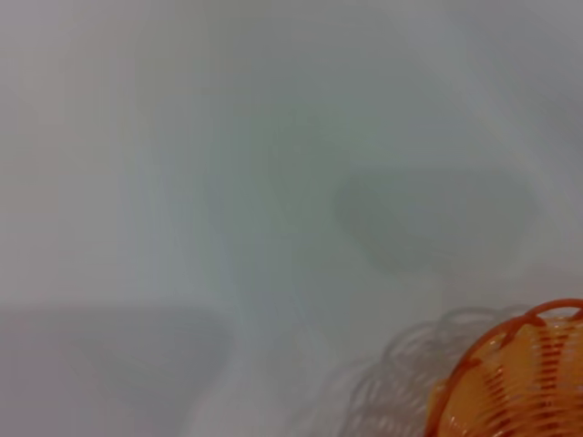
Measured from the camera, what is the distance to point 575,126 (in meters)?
0.298

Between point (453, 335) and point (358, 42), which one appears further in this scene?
point (358, 42)

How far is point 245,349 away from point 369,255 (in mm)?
66

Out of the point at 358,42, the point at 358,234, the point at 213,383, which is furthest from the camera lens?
the point at 358,42

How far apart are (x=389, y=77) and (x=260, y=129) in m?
0.078

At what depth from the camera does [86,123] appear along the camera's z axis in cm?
22.7

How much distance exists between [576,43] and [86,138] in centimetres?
28.4

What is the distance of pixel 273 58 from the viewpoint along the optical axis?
267 mm

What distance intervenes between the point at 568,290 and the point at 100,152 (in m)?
0.208

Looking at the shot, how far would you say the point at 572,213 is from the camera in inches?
10.59

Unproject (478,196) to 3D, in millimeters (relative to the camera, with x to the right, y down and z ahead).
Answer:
(89, -11, 259)

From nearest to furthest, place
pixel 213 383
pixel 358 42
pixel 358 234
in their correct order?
pixel 213 383, pixel 358 234, pixel 358 42

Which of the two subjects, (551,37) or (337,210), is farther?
(551,37)

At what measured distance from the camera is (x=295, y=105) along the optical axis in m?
0.257

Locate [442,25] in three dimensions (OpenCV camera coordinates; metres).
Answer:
(0.086, -0.107, 0.307)

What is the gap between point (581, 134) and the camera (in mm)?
296

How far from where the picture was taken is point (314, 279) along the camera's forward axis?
21.9cm

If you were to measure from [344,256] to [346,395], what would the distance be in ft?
0.180

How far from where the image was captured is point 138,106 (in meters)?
0.236

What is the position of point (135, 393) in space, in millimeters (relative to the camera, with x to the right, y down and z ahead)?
(-50, 58, 186)

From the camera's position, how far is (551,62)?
318mm

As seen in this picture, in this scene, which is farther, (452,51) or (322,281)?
(452,51)
